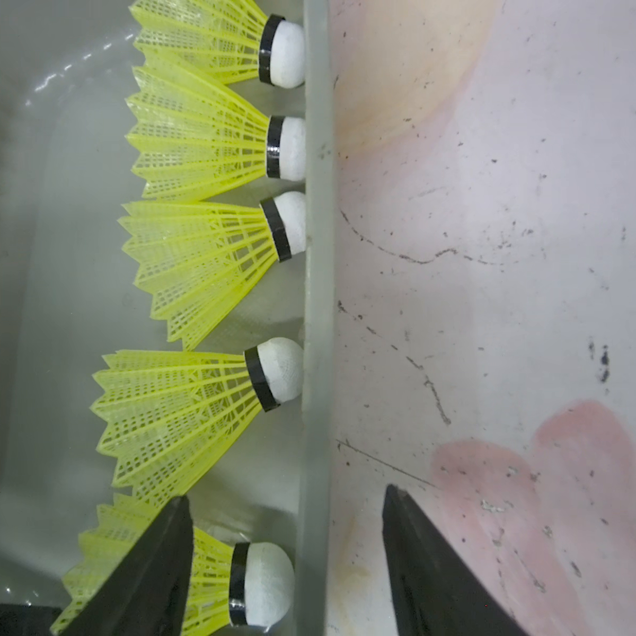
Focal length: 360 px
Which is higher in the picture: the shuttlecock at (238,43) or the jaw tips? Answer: The shuttlecock at (238,43)
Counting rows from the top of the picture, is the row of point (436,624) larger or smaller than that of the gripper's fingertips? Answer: Larger
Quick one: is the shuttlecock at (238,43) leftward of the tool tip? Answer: Yes
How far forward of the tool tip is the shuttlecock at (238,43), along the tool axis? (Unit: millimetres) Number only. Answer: 136
